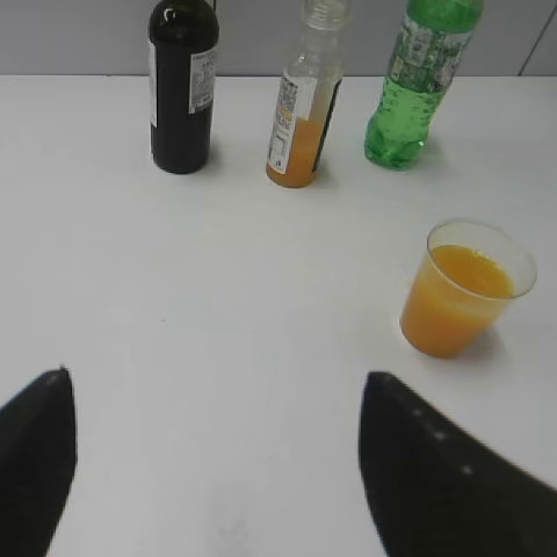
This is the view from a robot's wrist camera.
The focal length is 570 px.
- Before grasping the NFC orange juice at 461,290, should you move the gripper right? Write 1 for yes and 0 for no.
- 1
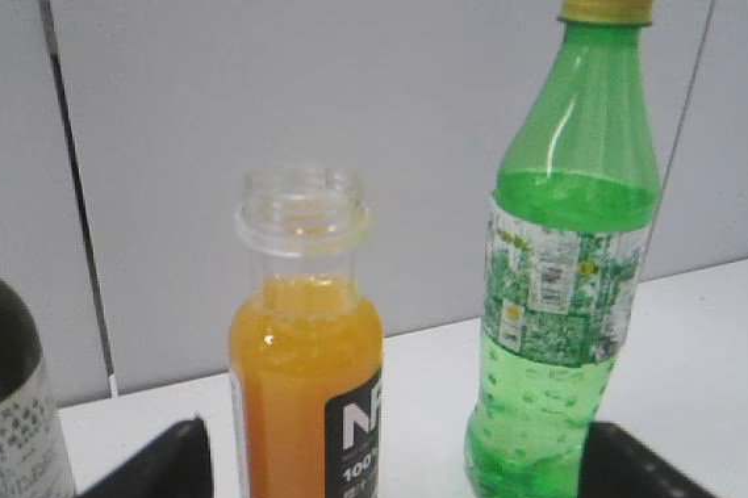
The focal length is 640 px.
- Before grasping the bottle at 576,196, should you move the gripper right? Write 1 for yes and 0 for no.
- 1
